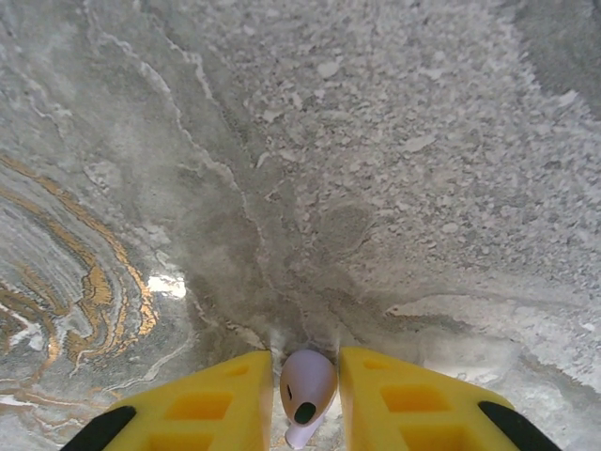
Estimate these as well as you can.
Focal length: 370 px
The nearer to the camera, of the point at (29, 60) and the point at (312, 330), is the point at (29, 60).
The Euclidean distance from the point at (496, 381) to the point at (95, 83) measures twelve centimetres.
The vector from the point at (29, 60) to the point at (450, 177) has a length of eight centimetres.
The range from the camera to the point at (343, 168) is seven centimetres.
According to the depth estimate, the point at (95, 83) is seven centimetres from the camera.
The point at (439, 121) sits seven centimetres from the camera.
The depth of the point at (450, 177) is eight centimetres.
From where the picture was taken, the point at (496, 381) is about ten centimetres away.
